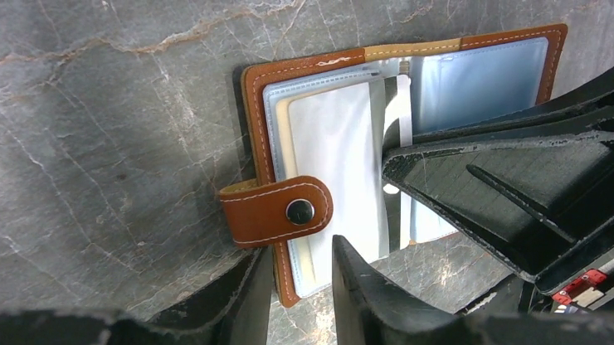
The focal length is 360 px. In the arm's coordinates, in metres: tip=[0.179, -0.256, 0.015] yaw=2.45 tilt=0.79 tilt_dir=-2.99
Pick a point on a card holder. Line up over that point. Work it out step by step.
Card holder: at (256, 199)
Where the gripper would land: (299, 244)
Gap right in the picture ≈ -0.021 m
Gap up in the picture ≈ 0.025 m
Picture right, in the arm's axes = (cos(yaw), sin(yaw)) = (cos(2.45), sin(2.45)) = (-0.770, 0.638)
Picture up, in the arm's axes = (-sin(yaw), cos(yaw)) = (-0.638, -0.770)
Move = gap right × picture right + gap up × picture up = -0.021 × (-0.770, 0.638) + 0.025 × (-0.638, -0.770) = (0.000, -0.033) m
New position = tip + move = (0.179, -0.256) + (0.000, -0.033) = (0.179, -0.289) m
Distance to move = √(0.000² + (-0.033)²) = 0.033 m
Lined up before moving (within 0.02 m)? 0.033 ≥ 0.02, so no
